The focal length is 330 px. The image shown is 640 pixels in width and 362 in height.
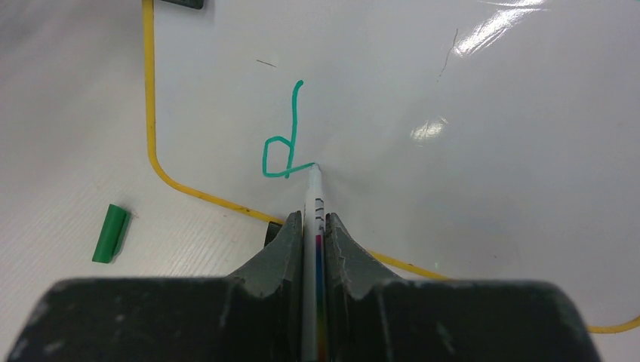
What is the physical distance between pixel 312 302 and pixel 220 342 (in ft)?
0.219

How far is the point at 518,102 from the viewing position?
16.3cm

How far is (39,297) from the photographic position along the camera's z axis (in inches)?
8.85

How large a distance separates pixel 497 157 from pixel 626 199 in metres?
0.074

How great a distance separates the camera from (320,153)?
204 mm

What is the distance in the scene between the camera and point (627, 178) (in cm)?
17.3

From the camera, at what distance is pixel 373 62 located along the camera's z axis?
0.551 ft

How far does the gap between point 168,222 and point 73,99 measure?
13.9 cm

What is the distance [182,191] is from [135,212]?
4.1 cm

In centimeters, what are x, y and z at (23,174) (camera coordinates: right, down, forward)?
(-22.8, -0.6, 25.1)

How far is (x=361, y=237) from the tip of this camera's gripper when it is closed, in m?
0.090

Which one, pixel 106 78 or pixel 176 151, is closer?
pixel 176 151

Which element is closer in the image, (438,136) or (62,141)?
(438,136)

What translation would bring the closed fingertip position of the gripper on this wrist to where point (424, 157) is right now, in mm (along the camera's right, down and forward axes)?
(64, -31, 41)

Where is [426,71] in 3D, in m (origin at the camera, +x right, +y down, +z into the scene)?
(0.054, -0.056, 0.164)

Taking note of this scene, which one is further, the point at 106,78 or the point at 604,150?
the point at 106,78

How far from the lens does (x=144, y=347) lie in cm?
3.0

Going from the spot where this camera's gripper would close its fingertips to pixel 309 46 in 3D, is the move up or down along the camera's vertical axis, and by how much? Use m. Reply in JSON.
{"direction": "up", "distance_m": 0.088}

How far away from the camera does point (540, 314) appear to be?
3.2cm

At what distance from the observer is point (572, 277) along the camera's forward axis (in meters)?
0.214

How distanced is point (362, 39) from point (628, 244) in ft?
0.652

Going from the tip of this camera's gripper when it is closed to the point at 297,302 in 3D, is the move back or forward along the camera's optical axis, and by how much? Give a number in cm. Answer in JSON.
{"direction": "back", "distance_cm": 4.8}

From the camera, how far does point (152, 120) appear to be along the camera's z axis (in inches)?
8.51

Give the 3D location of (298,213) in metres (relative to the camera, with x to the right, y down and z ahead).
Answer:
(-0.009, 0.014, 0.144)

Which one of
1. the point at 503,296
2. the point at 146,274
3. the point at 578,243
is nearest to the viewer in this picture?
the point at 503,296

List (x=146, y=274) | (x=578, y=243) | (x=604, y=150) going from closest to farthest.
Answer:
(x=604, y=150)
(x=578, y=243)
(x=146, y=274)

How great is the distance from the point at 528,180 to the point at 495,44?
0.082 metres
